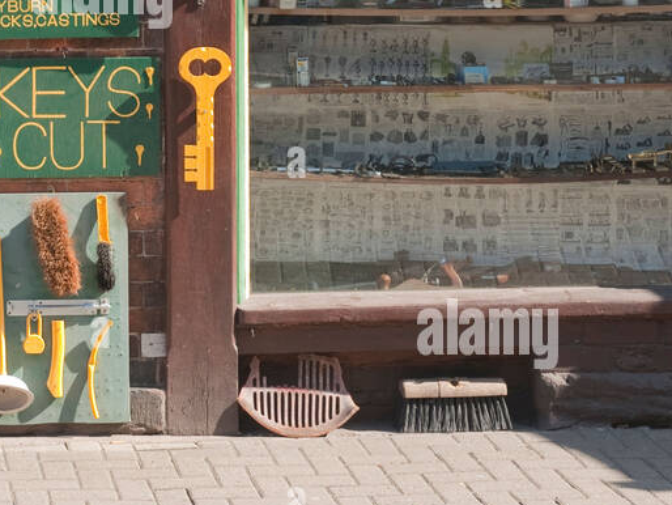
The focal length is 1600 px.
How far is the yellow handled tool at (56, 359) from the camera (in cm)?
657.4
